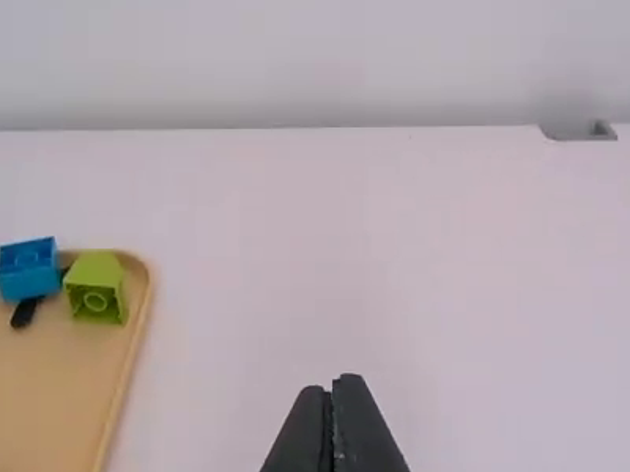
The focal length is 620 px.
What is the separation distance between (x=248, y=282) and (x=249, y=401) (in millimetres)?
91

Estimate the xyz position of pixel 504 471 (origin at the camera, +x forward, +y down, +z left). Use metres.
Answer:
(0.291, 0.109, -0.088)

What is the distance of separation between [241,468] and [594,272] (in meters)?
0.254

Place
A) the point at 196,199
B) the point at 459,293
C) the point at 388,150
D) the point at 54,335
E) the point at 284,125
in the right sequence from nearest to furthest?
1. the point at 54,335
2. the point at 459,293
3. the point at 196,199
4. the point at 388,150
5. the point at 284,125

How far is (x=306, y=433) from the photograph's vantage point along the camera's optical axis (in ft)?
0.248

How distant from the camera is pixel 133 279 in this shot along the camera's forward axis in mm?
392

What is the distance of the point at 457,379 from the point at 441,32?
33.1 centimetres

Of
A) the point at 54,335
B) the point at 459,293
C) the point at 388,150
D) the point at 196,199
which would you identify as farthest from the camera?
the point at 388,150

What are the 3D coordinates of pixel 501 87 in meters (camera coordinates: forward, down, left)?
(0.567, -0.140, -0.176)

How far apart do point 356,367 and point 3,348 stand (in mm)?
196

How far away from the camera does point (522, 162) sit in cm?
50.6

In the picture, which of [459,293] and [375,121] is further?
[375,121]

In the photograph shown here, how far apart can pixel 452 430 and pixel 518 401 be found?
1.59 inches

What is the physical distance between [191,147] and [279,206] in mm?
119

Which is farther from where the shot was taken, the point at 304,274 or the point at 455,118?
the point at 455,118

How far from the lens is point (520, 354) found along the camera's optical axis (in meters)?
0.345

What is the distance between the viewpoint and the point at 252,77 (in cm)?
55.8

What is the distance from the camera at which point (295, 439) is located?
0.074m

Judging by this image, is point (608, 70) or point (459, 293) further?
point (608, 70)

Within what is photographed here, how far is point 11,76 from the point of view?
55.3cm

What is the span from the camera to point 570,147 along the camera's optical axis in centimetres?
52.5

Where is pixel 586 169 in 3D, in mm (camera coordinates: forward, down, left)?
(499, -55, -224)

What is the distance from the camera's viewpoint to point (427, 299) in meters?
0.381
